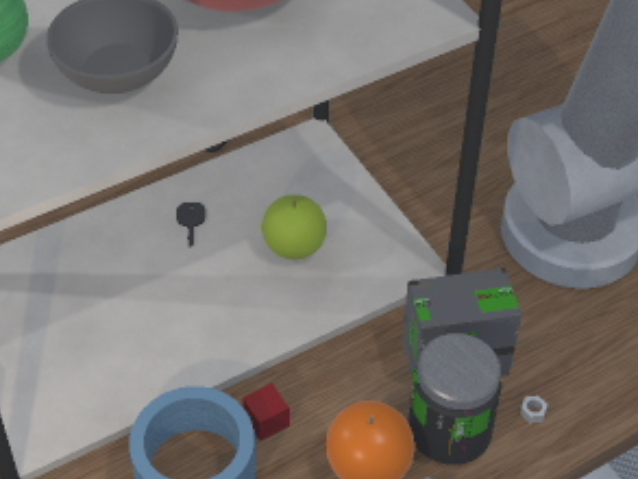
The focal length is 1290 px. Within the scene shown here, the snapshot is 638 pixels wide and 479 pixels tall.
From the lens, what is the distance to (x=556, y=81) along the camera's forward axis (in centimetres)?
136.9

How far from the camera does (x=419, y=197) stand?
126.1 centimetres

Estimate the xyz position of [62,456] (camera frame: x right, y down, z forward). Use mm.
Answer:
(-209, 176, 1060)

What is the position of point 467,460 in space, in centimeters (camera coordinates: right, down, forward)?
(11.9, 17.8, 106.5)

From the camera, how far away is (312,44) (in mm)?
943

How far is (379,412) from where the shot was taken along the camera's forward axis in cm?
103.0

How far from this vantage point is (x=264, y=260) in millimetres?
1194

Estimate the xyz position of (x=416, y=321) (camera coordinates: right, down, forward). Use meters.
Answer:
(0.080, 0.066, 1.069)

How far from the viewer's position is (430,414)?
102.6 cm

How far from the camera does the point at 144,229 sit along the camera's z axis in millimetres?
1215

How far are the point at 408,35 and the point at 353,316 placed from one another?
0.301 m

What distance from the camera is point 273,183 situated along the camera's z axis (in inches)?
49.41

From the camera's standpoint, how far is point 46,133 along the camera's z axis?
2.889 ft
